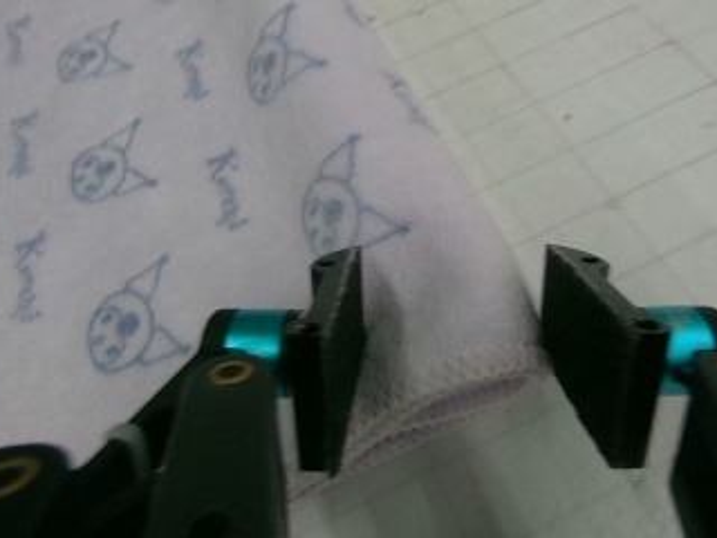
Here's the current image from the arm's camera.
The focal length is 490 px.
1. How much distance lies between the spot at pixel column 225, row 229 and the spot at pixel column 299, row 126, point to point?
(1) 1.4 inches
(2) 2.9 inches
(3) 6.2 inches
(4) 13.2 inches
1
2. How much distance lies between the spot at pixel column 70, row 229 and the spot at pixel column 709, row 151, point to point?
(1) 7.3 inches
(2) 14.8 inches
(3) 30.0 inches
1
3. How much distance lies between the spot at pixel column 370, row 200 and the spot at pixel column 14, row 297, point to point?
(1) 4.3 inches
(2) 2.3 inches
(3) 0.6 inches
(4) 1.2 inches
1
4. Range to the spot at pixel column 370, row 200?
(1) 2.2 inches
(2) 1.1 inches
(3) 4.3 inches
3
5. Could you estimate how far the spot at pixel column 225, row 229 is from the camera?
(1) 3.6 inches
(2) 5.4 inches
2
